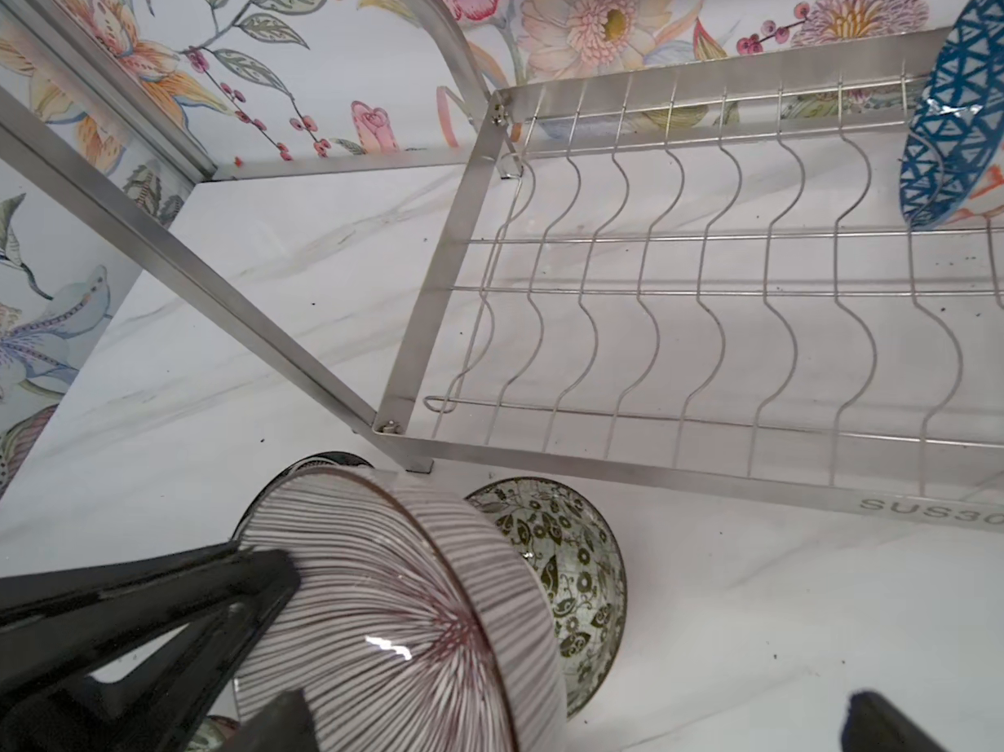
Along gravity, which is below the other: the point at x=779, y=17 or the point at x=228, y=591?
the point at x=779, y=17
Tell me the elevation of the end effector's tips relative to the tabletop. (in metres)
~0.215 metres
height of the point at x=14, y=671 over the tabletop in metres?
~0.226 metres
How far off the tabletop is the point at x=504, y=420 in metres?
~0.000 metres
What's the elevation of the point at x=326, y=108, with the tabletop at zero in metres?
~0.031 metres
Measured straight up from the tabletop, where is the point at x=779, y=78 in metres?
~0.048 metres
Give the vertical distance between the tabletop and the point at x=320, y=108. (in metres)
~0.032 metres
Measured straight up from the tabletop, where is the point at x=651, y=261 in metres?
~0.000 metres
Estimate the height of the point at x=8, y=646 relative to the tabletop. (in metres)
~0.225 metres
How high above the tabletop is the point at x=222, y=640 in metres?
~0.184 metres
